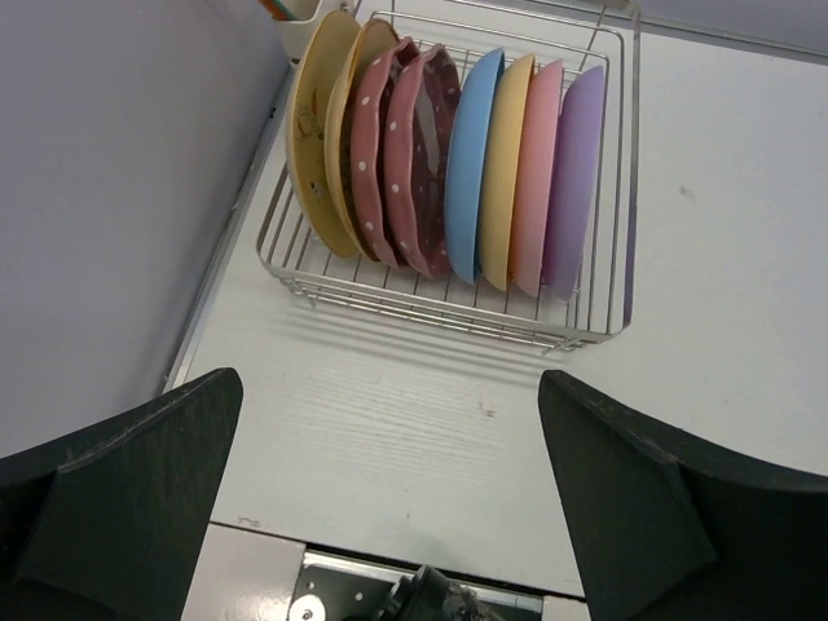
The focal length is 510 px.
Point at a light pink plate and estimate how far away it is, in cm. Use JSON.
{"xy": [533, 176], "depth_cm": 34.7}
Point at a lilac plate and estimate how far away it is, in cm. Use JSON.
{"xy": [578, 155], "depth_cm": 34.4}
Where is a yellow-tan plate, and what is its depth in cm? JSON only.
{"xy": [505, 168], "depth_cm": 34.8}
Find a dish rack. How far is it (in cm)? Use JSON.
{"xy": [620, 181], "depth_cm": 57.9}
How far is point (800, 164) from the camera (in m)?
0.600
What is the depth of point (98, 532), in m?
0.081
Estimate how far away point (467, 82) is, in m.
0.367
